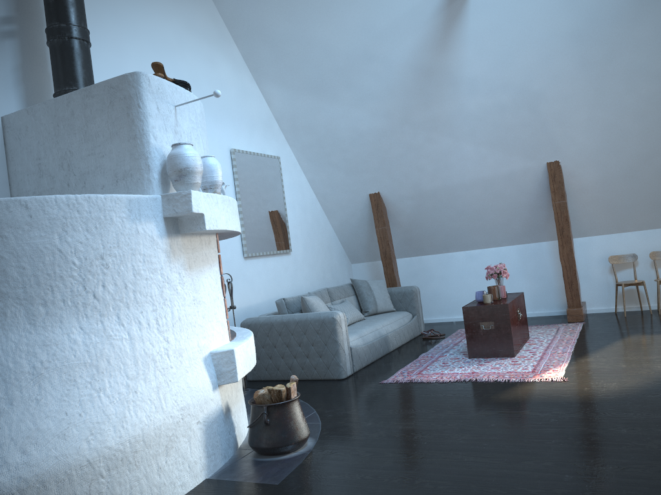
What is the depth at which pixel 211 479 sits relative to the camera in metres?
3.13

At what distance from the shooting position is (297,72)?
6.59m

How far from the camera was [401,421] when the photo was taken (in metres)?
3.74

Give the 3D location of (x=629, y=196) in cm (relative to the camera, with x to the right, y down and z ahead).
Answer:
(342, -58, 656)

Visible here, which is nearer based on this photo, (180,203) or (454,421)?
(180,203)

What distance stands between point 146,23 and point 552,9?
3.80 meters

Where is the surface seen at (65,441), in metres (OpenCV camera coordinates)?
(-1.13, 0.83, 2.44)

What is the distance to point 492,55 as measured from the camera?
5849 mm

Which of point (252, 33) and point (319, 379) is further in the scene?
point (252, 33)

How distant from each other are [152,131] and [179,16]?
9.87ft

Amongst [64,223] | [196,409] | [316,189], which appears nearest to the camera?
[64,223]

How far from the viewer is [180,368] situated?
3122 millimetres

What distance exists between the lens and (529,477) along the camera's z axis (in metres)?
2.64

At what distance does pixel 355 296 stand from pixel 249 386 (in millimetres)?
2066

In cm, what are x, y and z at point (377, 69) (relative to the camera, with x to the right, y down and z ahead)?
(52, -196, 630)

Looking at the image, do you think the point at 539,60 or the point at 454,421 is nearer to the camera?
the point at 454,421

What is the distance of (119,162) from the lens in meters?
3.29

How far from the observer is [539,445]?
9.90 feet

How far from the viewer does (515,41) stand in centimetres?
570

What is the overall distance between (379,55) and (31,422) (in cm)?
503

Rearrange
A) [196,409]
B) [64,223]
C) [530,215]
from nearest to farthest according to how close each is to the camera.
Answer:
1. [64,223]
2. [196,409]
3. [530,215]

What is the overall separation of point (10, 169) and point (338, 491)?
113 inches

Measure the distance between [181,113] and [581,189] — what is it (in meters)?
4.94
